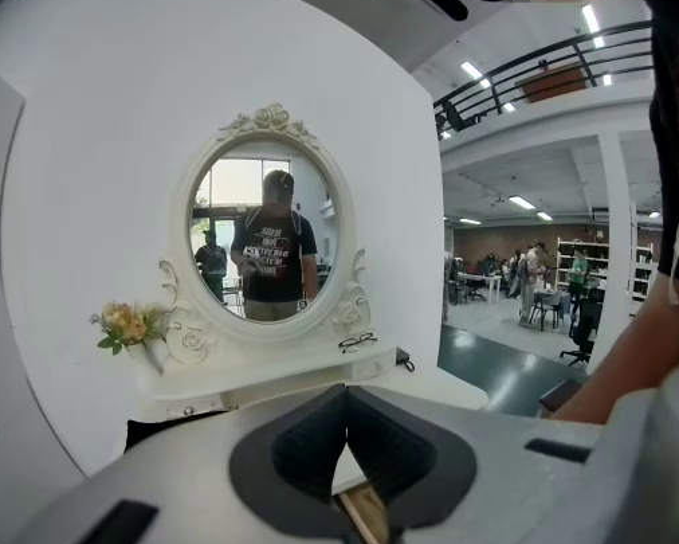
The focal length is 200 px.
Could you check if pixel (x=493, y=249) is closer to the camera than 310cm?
No
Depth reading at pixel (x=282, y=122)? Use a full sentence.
From where the picture was taken, pixel (x=282, y=122) is about 52.1cm away.
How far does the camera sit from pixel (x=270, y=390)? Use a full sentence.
The z-distance from the camera to pixel (x=270, y=390) is 51.4cm.
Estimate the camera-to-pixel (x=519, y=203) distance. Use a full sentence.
Pixel (x=519, y=203) sits 369.7cm from the camera.
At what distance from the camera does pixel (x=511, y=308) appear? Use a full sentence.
Pixel (x=511, y=308) appears at a camera distance of 400.8cm.
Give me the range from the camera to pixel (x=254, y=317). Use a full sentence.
From the lens, pixel (x=254, y=317) is about 57.5cm away.
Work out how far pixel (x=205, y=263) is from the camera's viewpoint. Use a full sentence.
Relative to the camera, pixel (x=205, y=263) sits at a depth of 50.0cm.
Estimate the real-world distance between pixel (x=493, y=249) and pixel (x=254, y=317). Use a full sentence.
The actual distance between pixel (x=493, y=249) and pixel (x=254, y=317) is close to 625.6cm.
